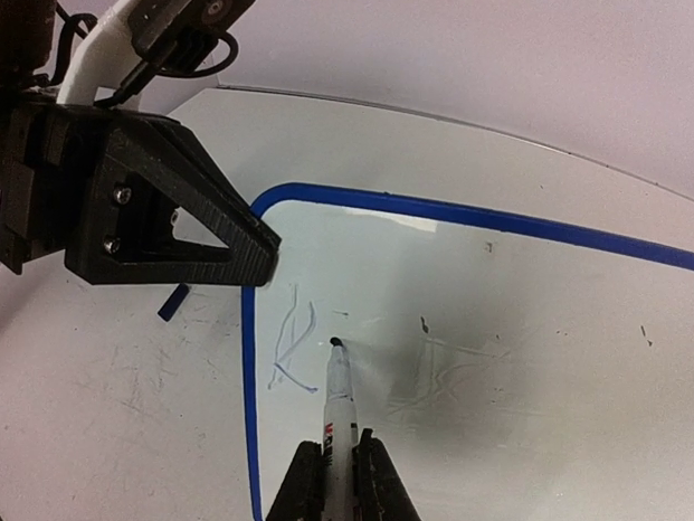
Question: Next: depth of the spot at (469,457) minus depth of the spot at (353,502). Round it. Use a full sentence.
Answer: Measured from the camera, the spot at (469,457) sits behind the spot at (353,502) by 3 inches.

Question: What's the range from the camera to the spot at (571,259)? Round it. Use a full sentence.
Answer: The camera is separated from the spot at (571,259) by 5 inches.

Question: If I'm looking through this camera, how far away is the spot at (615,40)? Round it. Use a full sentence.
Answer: The estimated depth of the spot at (615,40) from the camera is 14 inches.

